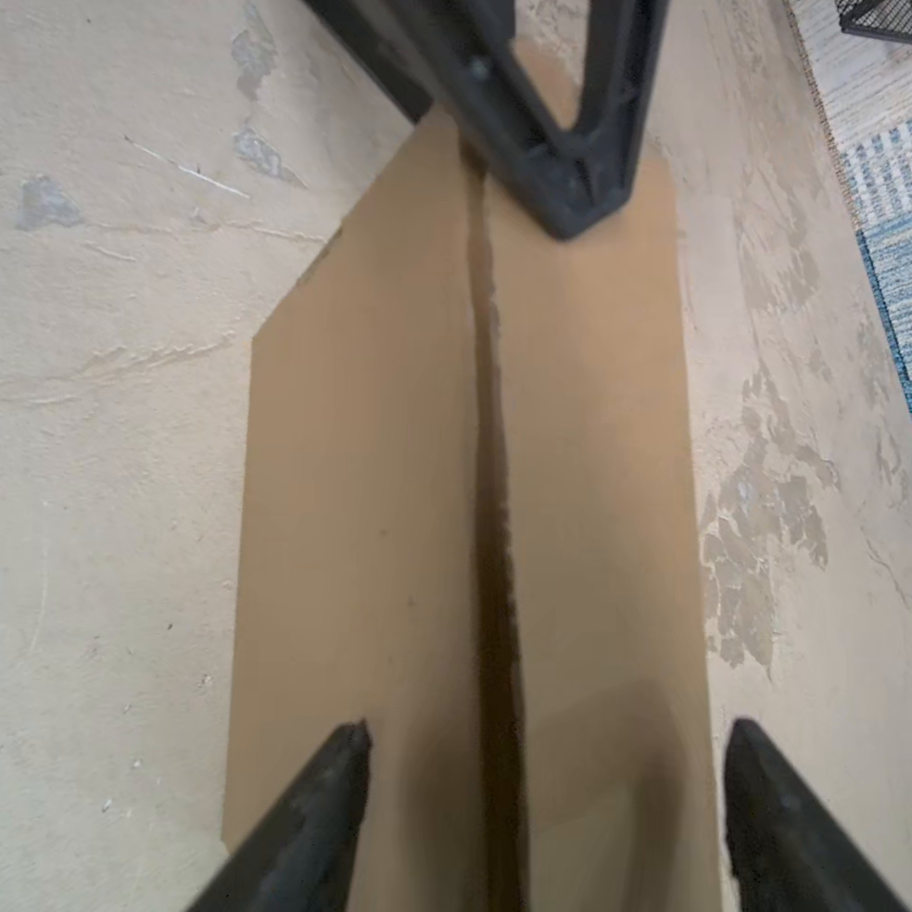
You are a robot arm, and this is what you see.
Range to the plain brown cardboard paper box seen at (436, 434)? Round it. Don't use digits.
Ten centimetres.
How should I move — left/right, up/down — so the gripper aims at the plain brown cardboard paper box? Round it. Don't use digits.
Left two centimetres, up four centimetres.
